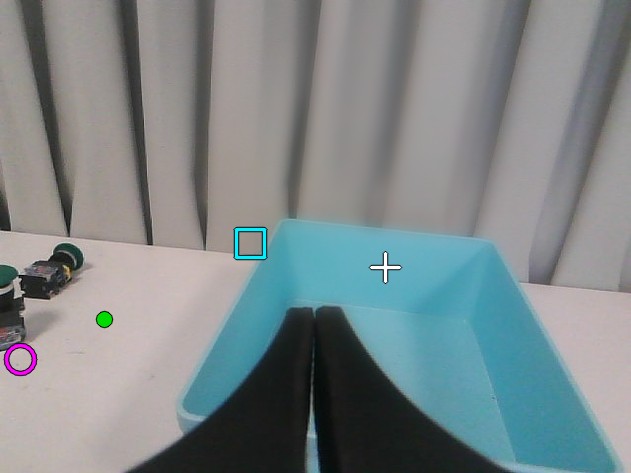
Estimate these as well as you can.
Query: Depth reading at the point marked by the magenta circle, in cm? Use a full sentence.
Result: The camera depth at the point marked by the magenta circle is 45.8 centimeters.
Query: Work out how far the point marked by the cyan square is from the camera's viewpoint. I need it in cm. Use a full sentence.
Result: The camera is separated from the point marked by the cyan square by 69.5 centimeters.
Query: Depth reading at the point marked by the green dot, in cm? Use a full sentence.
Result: The distance between the lens and the point marked by the green dot is 52.9 centimeters.
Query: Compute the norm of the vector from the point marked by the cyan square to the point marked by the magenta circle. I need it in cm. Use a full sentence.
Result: The 3D distance between the point marked by the cyan square and the point marked by the magenta circle comes to 31.6 centimeters.
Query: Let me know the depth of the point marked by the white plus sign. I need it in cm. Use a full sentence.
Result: The distance between the lens and the point marked by the white plus sign is 55.7 centimeters.
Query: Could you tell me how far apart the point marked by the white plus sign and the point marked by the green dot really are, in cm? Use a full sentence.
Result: From the point marked by the white plus sign to the point marked by the green dot it is 31.5 centimeters.
